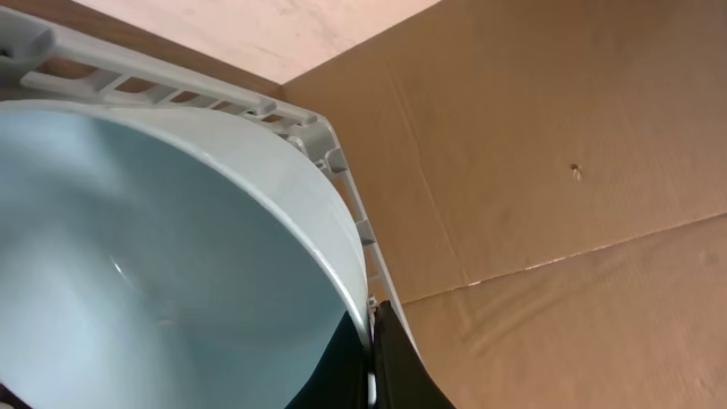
The camera sees point (107,65) at a depth of 18.1 cm.
The scene depth at point (520,268) is 53.6 cm.
Seen from the camera, point (683,106) lies at a depth of 45.0 cm.
The distance from point (520,268) to point (417,192) is 18.7 cm.
Point (126,38) and point (417,192) differ in depth, and the closer of them is point (126,38).
The range from the camera to point (462,256) is 55.9 cm.
Along the camera's viewing axis, point (519,58) is 50.2 cm out.
The actual distance between point (683,106) and point (107,65) is close to 59.2 cm.
